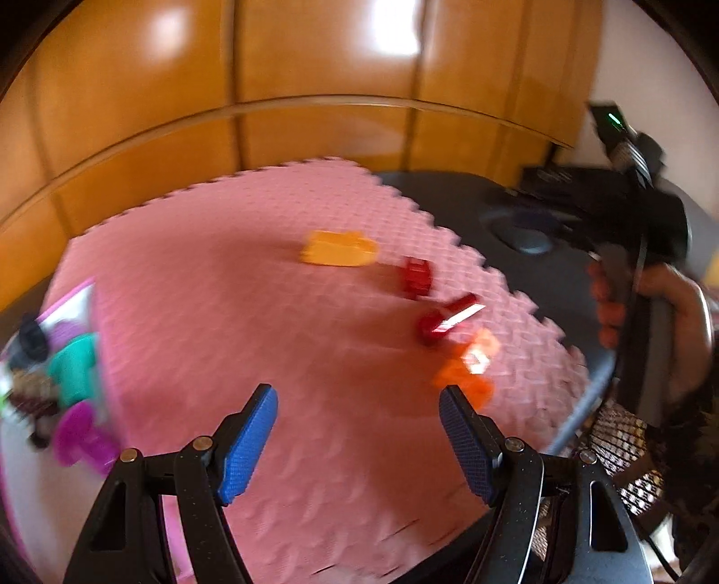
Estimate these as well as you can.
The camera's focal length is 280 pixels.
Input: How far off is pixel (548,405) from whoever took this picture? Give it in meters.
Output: 0.191 m
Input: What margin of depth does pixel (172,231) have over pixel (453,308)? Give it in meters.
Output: 0.086 m
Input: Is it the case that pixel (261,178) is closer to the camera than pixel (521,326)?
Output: no
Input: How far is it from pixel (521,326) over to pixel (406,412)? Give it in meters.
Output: 0.160 m
